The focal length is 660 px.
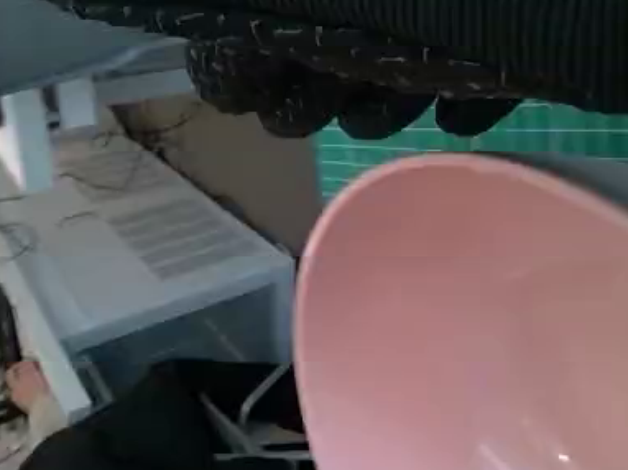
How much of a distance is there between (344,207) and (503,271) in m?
0.039

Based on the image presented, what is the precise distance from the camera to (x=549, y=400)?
0.523 ft

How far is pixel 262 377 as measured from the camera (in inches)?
53.97

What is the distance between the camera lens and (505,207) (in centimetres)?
12.3

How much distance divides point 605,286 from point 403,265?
4.0cm

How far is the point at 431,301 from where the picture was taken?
5.92 inches

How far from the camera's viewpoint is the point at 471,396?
0.539 ft

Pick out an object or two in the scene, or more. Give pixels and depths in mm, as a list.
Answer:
- bowl [543, 385]: 158 mm

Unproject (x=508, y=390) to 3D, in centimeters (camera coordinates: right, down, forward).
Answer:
(4.7, 3.7, 16.2)

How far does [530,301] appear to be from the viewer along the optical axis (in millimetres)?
146

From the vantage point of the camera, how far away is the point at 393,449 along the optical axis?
0.554ft

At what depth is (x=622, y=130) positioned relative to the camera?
0.335 meters

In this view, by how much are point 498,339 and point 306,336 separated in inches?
1.75

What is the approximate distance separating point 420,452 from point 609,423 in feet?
0.147

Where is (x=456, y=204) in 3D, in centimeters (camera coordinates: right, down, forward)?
(2.6, -0.6, 12.3)
